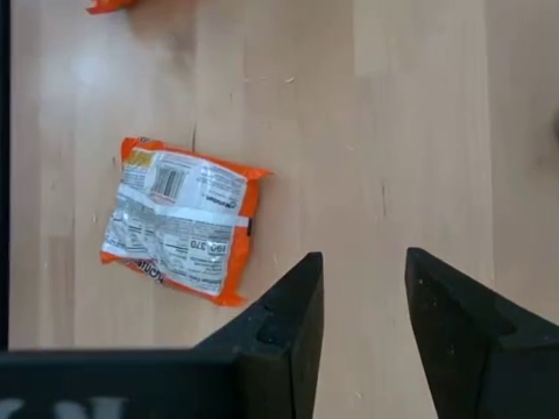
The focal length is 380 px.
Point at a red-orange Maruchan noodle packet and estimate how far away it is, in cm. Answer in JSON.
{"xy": [189, 192], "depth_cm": 27.6}
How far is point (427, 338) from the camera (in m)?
0.086
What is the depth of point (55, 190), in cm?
36.5
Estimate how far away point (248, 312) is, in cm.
7.1
